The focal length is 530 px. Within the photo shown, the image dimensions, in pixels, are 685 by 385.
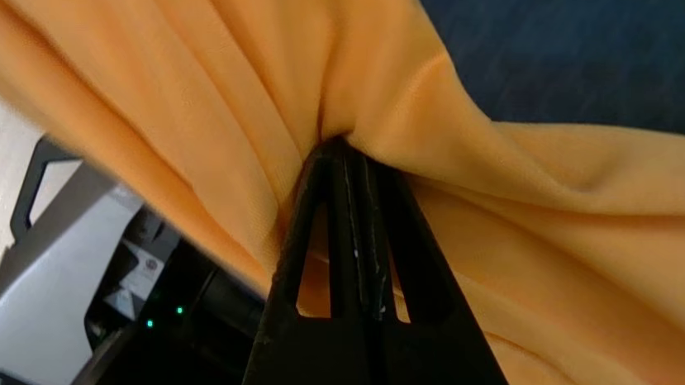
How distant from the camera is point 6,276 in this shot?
2.036 feet

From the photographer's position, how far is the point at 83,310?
60.2 centimetres

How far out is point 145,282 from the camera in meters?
0.601

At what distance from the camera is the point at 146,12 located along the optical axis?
0.126m

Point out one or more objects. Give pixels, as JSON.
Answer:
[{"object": "garment", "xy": [201, 41]}]

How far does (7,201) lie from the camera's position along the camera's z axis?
90.8 centimetres

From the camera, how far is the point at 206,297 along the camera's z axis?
0.600 m

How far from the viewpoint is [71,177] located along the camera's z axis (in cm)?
56.2

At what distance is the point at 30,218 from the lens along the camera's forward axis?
602 millimetres

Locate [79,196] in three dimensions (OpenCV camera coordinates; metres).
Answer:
(-0.284, 0.004, 0.555)
